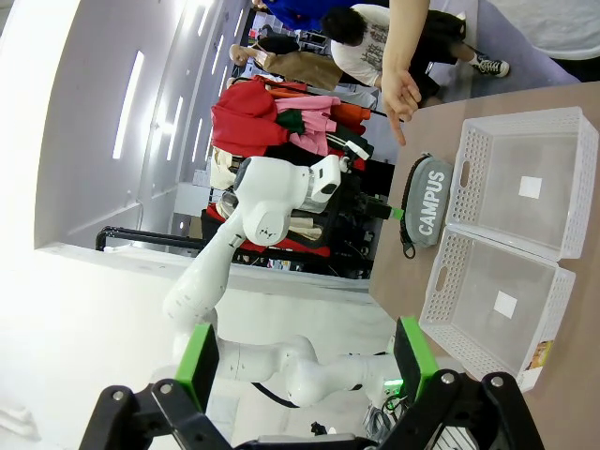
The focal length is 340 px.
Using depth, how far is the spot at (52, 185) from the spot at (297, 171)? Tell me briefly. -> About 199 cm, straight-line.
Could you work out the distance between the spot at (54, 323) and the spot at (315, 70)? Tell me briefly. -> About 291 cm, straight-line.
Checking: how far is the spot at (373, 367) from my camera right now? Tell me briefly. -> 98 cm, roughly.
